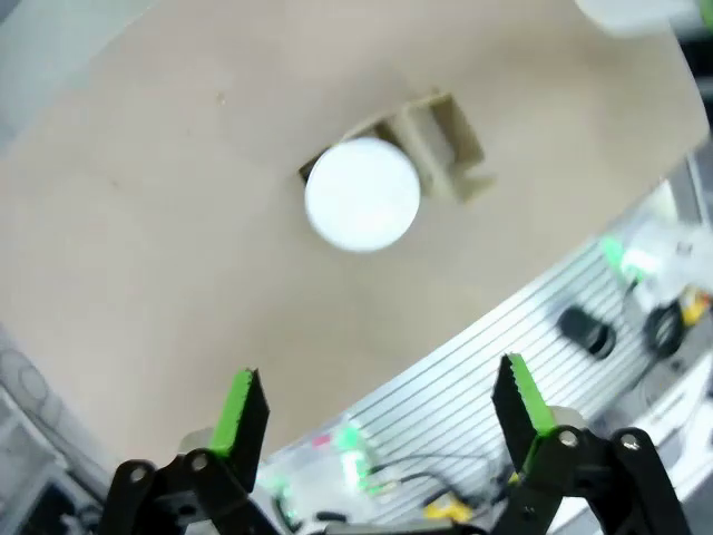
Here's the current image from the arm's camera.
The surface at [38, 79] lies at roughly 1131 millimeters from the camera.
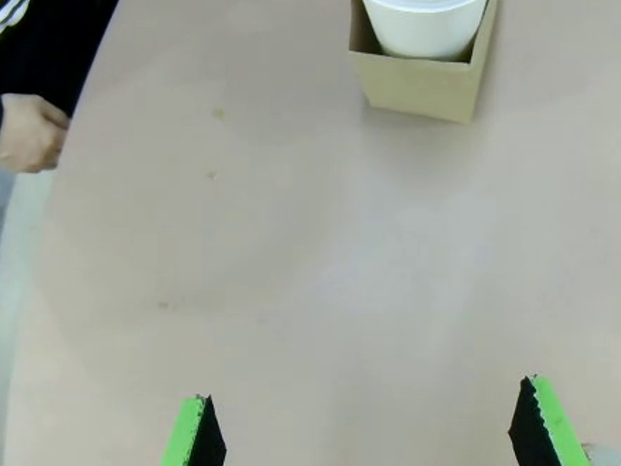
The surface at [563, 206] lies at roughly 355 millimeters from the camera.
